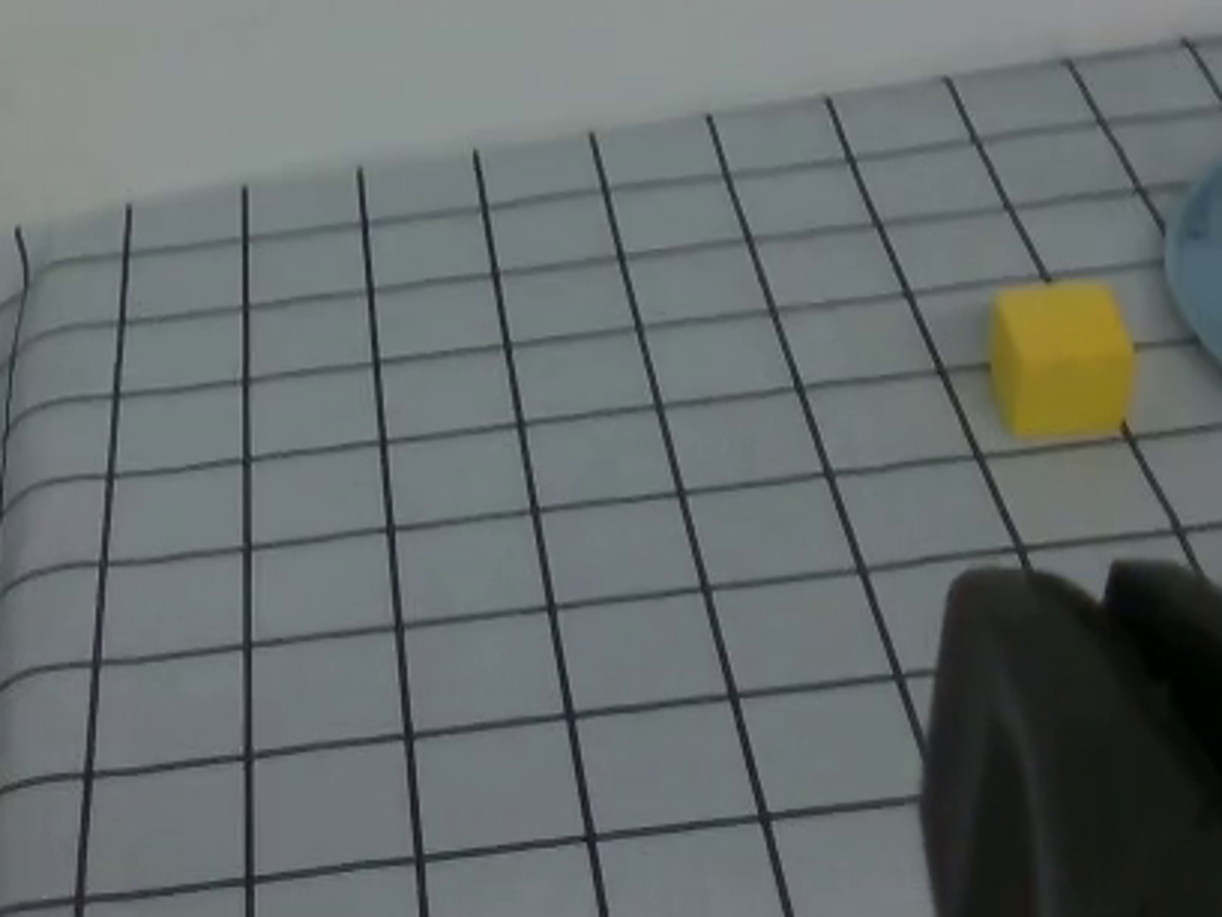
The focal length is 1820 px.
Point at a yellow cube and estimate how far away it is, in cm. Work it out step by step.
Pixel: (1064, 358)
Edge pixels: (1056, 282), (1067, 437)
Apparent size = sqrt((1067 - 1056)^2 + (437 - 282)^2) = 155 px
True size: about 5.2 cm
Distance = focal length * true size / apparent size = 1820 * 5.2 / 155 = 61.1 cm
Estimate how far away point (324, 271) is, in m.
0.737
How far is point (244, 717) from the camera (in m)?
0.574
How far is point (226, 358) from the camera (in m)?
0.705
